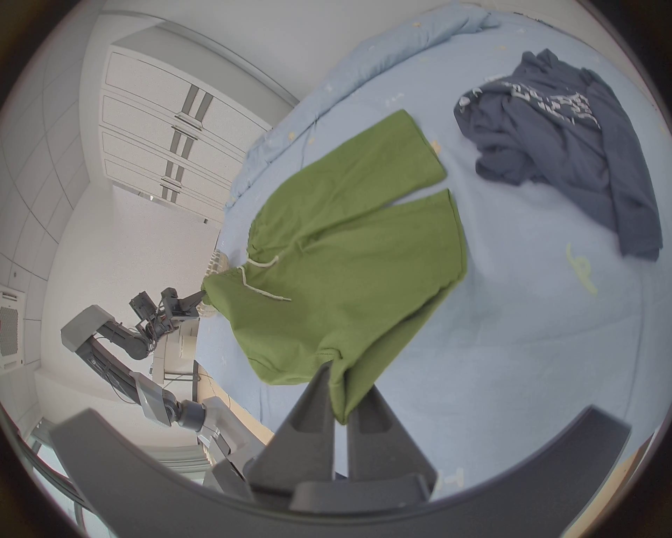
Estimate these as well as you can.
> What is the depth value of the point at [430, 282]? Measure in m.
It's about 0.158m away.
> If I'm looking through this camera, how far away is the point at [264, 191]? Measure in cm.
Looks like 64.3cm.
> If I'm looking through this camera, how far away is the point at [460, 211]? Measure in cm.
The point at [460, 211] sits about 16.4cm away.
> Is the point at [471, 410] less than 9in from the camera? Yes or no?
Yes.
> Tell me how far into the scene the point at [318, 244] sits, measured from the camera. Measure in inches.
11.2in.
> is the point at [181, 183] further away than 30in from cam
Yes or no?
Yes.
